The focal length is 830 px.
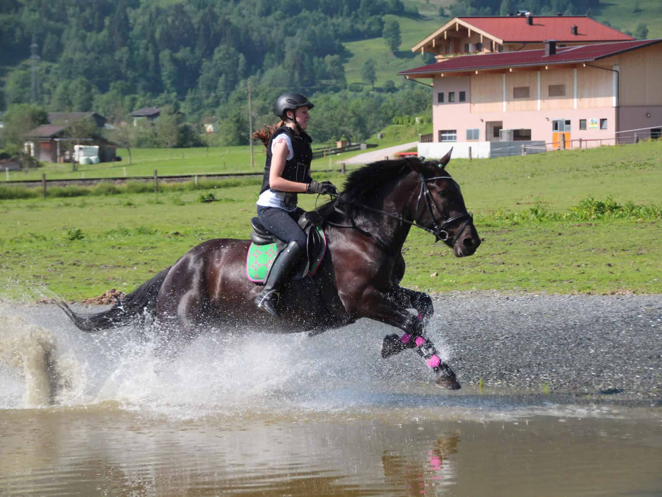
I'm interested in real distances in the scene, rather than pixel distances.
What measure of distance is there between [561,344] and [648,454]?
325 cm

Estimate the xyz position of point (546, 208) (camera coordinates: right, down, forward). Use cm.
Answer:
(618, -116, 2391)

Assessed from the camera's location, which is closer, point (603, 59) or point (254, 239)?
point (254, 239)

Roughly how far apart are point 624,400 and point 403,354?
2713 mm

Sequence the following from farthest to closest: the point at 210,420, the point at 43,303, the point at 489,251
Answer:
the point at 489,251 → the point at 43,303 → the point at 210,420

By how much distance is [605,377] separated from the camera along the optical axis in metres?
8.23

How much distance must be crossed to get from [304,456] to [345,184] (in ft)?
9.48

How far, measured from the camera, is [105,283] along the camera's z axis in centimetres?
1494

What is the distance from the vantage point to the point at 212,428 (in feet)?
24.4

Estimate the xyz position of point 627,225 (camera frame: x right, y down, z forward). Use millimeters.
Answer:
(6683, -516, 18705)

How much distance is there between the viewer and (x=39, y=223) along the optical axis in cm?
2754

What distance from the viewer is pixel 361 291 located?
7756mm

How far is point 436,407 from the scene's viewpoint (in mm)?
7679

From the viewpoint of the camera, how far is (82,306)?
42.1 feet

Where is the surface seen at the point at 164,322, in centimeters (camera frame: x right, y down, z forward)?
(-167, 74, 838)

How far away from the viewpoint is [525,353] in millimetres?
9184

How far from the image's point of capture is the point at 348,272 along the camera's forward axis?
7850 millimetres

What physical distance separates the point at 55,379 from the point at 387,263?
3626mm

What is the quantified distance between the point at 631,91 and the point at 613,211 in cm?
3973

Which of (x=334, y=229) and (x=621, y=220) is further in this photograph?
(x=621, y=220)

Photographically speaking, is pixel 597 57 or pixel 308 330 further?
pixel 597 57

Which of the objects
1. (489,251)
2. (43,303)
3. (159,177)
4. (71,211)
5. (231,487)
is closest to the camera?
(231,487)

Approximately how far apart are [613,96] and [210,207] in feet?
115
